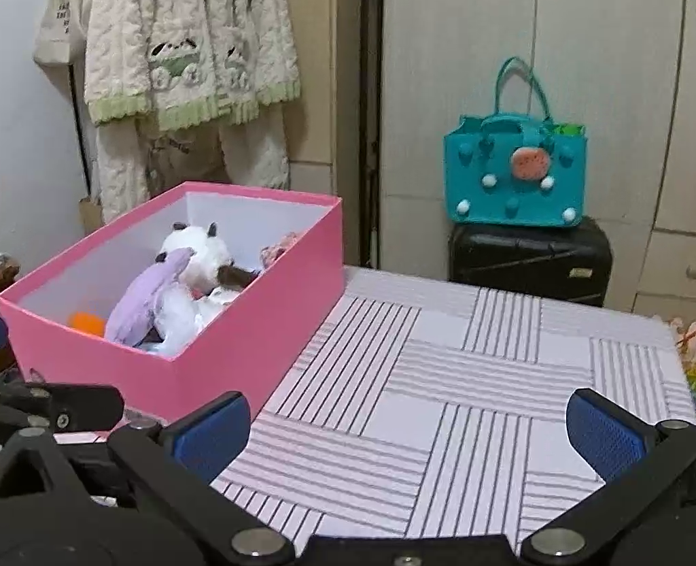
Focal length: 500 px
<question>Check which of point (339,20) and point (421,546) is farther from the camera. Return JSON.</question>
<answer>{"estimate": "point (339,20)"}</answer>
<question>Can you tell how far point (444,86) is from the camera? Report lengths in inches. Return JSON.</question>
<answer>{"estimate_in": 43.5}</answer>
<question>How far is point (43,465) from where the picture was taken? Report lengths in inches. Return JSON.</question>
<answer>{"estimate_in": 2.8}</answer>
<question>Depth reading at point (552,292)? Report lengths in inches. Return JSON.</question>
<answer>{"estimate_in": 40.1}</answer>
